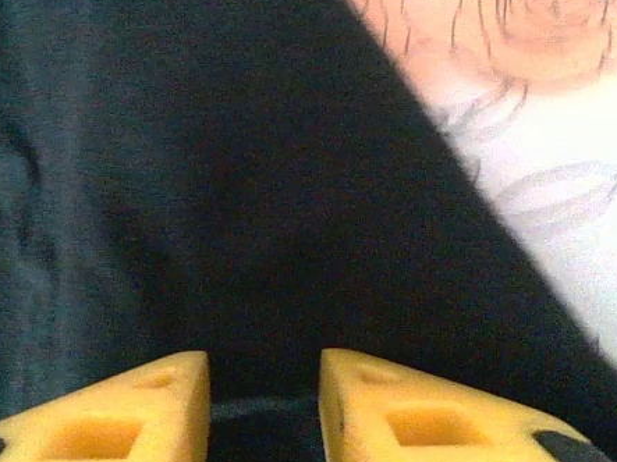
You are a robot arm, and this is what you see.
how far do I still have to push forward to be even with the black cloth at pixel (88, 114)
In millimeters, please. 29 millimeters
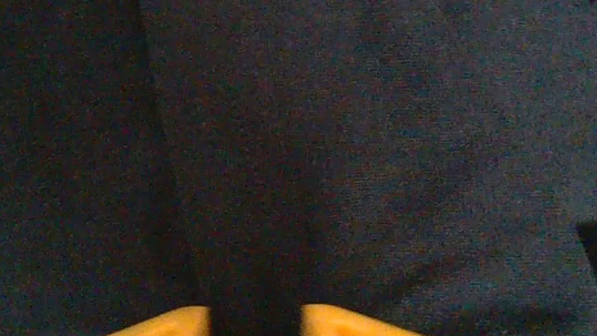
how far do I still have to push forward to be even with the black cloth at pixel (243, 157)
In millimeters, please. 28 millimeters
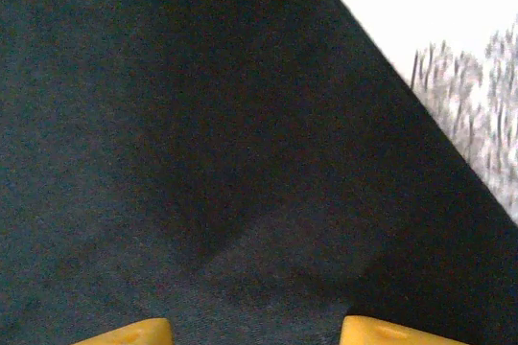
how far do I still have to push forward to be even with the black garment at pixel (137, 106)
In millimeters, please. 41 millimeters
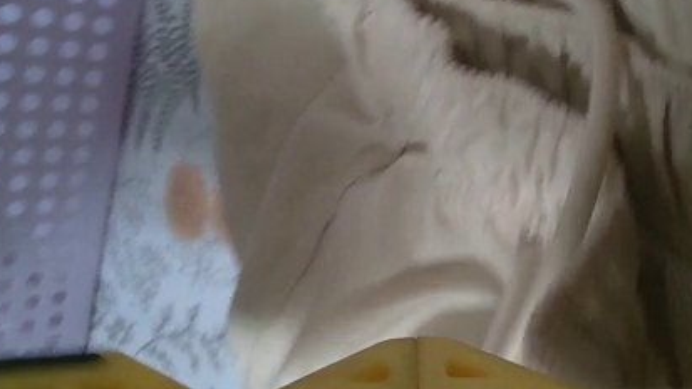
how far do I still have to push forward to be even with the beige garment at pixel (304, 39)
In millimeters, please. 159 millimeters
